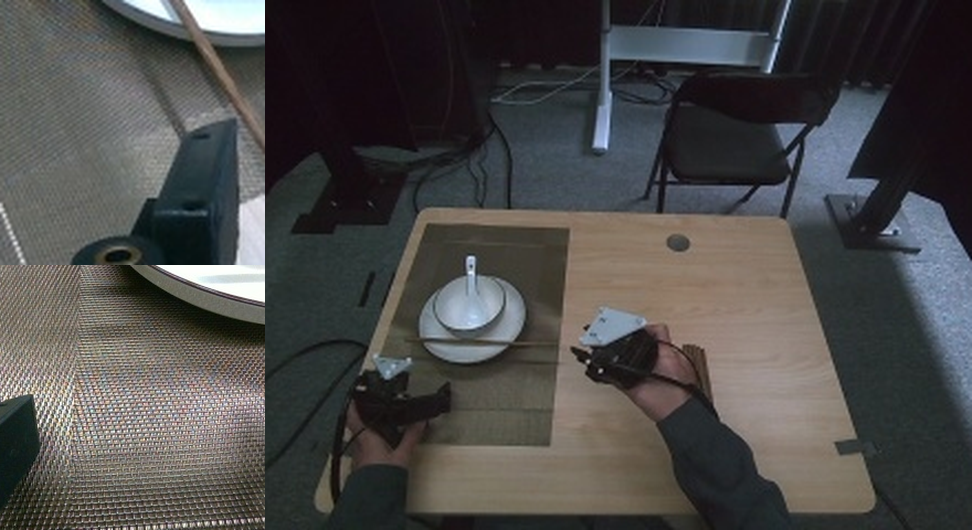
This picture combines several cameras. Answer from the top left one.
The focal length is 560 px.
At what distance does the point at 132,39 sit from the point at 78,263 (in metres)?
0.23

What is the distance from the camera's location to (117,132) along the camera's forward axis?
0.869ft

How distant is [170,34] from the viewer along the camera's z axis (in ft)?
0.90

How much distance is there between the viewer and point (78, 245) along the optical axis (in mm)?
235

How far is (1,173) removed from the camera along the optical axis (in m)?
0.25

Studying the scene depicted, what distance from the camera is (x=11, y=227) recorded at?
23.8 centimetres

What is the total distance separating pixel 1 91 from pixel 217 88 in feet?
0.33

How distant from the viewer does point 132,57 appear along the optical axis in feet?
0.95

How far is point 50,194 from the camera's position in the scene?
247 mm

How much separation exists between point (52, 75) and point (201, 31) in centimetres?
7.5

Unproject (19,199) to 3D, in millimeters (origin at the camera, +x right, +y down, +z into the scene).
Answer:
(-44, 28, 245)

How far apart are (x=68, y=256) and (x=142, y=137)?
0.06 m

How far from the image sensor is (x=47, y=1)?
0.31 metres

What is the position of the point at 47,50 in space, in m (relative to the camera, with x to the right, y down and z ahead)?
(-0.039, -0.040, 0.288)

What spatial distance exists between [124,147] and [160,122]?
0.072 feet

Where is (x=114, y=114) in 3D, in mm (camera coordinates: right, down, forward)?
(-7, -8, 270)

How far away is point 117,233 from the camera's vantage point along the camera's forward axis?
0.782 feet
